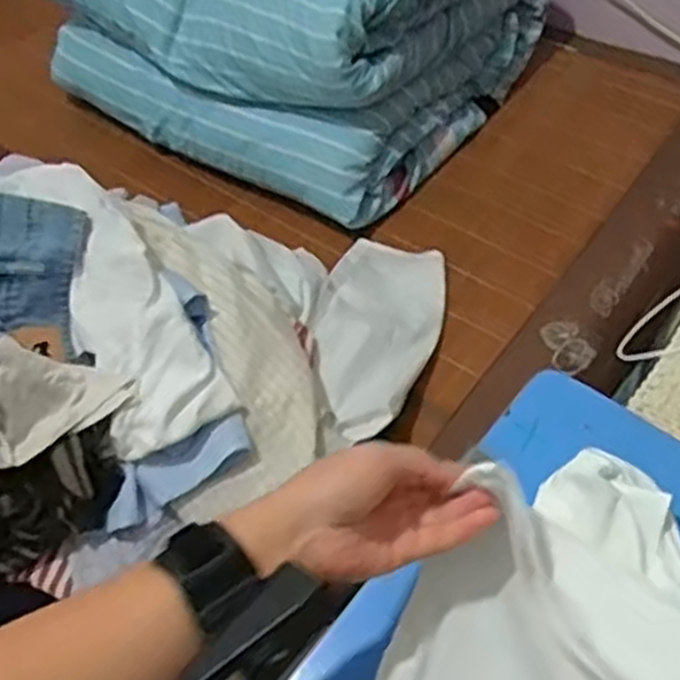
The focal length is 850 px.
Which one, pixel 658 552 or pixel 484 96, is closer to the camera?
pixel 658 552

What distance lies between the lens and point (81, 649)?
1.250 ft

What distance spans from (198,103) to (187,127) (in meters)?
0.042

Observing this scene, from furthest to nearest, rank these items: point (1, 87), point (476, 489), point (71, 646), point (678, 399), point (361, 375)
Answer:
point (1, 87) → point (361, 375) → point (678, 399) → point (476, 489) → point (71, 646)

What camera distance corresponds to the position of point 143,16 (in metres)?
1.245

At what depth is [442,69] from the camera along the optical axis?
123.7 centimetres

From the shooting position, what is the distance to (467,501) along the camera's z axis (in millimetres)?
470

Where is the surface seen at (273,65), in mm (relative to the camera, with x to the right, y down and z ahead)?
(-89, -369, 1143)

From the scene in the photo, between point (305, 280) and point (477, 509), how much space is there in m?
0.691

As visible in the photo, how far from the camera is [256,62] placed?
114.5 centimetres

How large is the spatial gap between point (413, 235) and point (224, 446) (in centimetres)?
48.2

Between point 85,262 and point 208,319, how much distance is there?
146 millimetres

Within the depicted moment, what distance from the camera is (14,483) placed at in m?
0.877

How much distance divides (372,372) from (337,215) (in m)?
0.276

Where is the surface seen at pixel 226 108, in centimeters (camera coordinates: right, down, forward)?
(-16.5, -33.9, 125.0)

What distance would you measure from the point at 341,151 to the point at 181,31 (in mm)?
295

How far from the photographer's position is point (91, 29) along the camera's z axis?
1.410 m

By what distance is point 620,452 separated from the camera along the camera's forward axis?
63.1 centimetres

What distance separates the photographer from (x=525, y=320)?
3.740 feet

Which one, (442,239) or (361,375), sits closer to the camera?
(361,375)

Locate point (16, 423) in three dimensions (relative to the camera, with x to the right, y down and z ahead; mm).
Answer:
(-318, 82, 875)

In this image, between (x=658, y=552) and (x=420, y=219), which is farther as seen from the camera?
(x=420, y=219)

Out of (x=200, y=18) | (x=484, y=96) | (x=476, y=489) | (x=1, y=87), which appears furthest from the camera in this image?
(x=1, y=87)
